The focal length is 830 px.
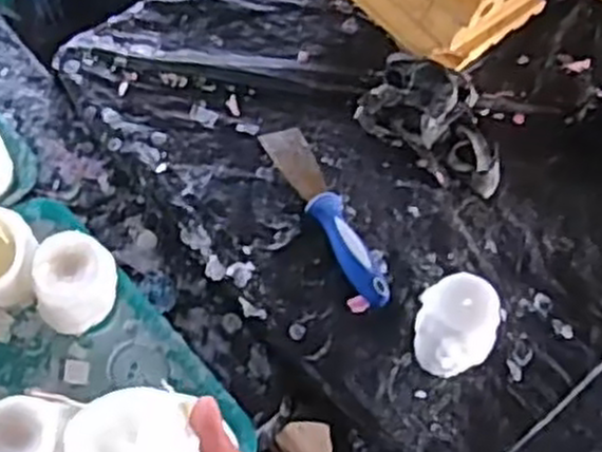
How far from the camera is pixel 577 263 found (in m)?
0.829

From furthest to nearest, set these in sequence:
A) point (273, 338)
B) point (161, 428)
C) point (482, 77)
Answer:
point (482, 77)
point (273, 338)
point (161, 428)

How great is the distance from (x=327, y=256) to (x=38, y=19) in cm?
115.7

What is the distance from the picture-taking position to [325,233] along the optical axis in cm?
78.9

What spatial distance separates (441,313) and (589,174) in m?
0.309

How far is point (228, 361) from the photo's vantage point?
786mm

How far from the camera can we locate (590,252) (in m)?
0.835

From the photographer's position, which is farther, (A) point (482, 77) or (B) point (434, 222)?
(A) point (482, 77)

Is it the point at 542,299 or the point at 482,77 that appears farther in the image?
the point at 482,77

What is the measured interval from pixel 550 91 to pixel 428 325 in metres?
0.358

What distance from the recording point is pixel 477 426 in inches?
29.19

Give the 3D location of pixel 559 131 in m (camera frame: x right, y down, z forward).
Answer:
(0.279, -0.103, 0.908)

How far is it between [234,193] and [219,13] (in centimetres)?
23.0

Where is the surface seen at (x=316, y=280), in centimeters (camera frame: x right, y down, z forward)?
(1.4, 5.1, 78.5)

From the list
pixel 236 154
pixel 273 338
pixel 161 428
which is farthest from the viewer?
pixel 236 154

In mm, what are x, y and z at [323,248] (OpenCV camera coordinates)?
(21, 21, 796)

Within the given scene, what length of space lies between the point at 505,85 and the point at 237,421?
0.469m

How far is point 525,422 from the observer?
2.451ft

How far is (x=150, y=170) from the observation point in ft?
2.650

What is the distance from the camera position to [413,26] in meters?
0.885

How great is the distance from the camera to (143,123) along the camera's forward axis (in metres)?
0.831

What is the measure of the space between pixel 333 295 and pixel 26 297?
0.912 ft
